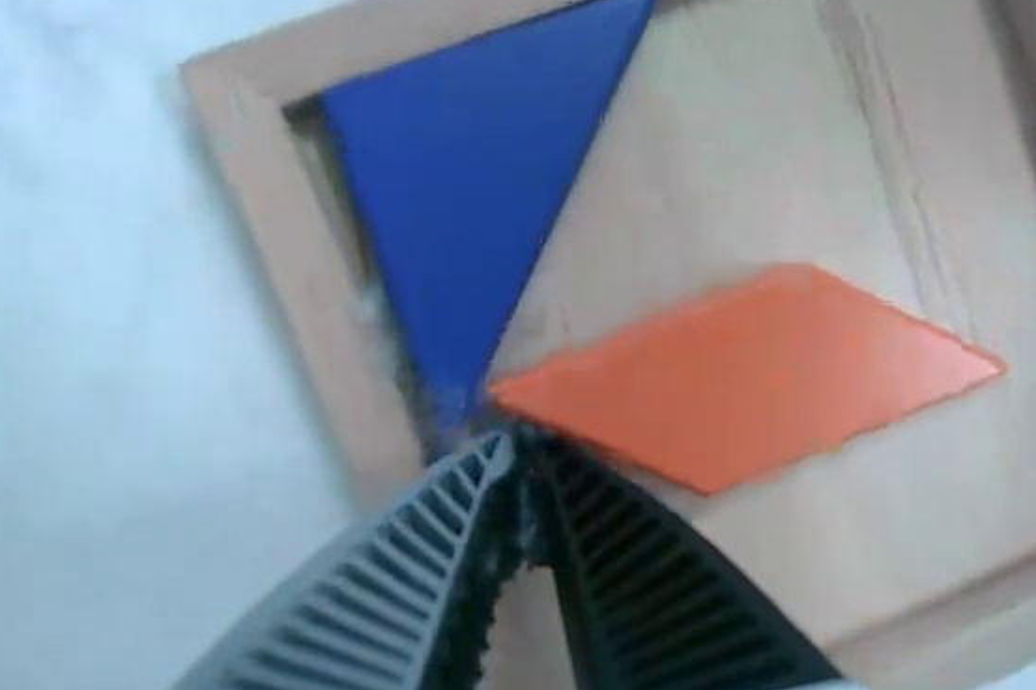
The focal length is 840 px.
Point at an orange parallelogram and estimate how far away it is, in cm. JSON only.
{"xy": [752, 374], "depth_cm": 13.3}
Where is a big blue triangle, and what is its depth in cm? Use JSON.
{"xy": [472, 174], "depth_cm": 12.7}
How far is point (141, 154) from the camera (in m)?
0.126
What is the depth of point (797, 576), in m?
0.144
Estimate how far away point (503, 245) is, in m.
0.128
